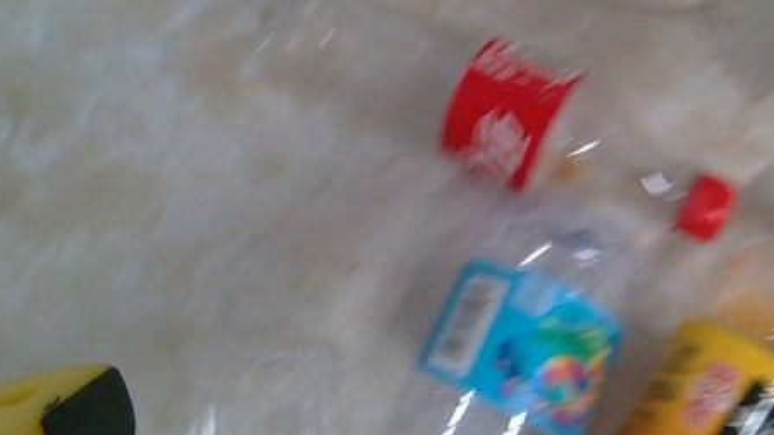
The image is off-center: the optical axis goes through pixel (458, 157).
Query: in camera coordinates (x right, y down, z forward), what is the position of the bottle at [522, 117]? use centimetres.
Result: 2.7, -1.7, 28.6
